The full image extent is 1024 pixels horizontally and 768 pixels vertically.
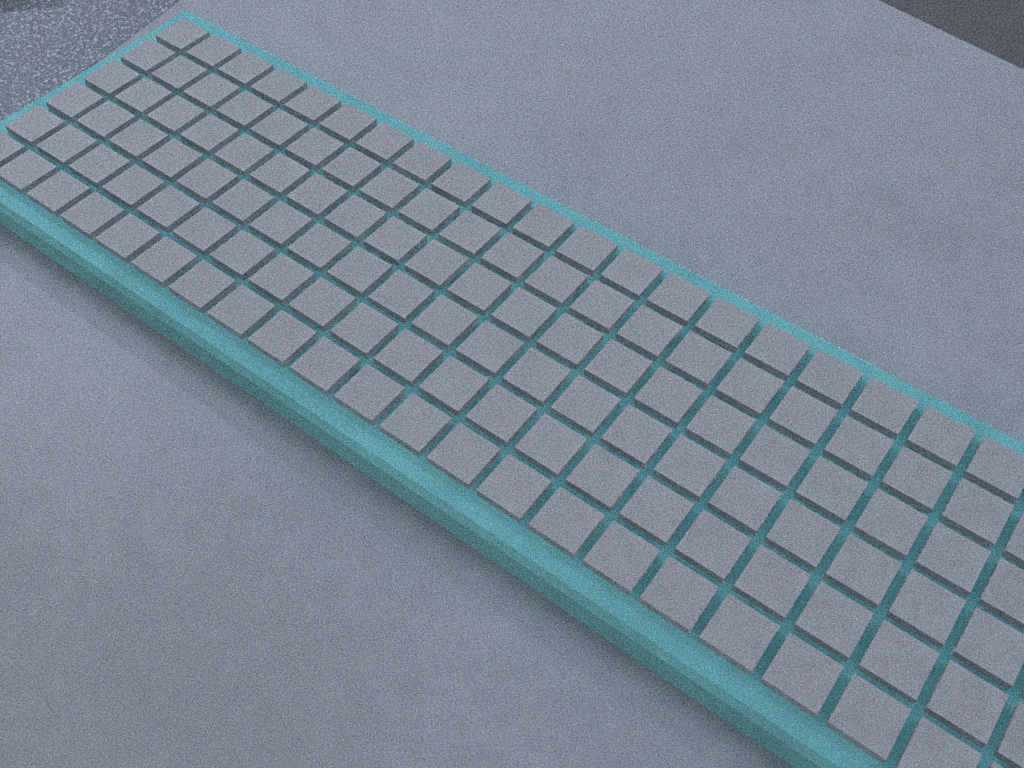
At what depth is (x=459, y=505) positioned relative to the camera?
0.978 ft

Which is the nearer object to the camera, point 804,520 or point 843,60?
point 804,520

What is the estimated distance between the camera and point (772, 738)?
0.26 meters

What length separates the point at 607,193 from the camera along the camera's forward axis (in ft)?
1.32

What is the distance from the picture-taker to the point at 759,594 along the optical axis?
0.917 feet

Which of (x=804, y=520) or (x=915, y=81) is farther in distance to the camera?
(x=915, y=81)

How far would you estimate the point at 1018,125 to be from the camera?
43.2 cm

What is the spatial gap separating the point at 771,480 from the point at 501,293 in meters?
0.11

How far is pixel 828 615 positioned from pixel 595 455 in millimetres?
80

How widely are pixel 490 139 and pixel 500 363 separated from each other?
13.3 cm

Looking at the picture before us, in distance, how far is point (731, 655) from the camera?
26.9cm

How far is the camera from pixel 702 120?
43.0cm

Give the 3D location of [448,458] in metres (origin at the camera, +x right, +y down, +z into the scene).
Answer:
(-0.019, 0.022, 0.304)

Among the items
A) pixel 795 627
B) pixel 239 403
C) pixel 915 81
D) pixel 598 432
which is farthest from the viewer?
pixel 915 81

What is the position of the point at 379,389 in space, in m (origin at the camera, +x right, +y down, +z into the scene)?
(-0.042, 0.002, 0.320)

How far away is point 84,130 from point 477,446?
21.7 cm

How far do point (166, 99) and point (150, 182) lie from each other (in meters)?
0.05

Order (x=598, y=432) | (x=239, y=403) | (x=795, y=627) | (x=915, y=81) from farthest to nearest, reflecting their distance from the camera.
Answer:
(x=915, y=81) → (x=239, y=403) → (x=598, y=432) → (x=795, y=627)

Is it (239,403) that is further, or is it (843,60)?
(843,60)

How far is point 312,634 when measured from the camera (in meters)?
0.29

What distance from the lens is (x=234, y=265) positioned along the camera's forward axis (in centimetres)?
35.1

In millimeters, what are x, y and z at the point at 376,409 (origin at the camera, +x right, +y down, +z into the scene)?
(-42, 8, 315)

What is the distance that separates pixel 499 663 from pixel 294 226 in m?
0.17
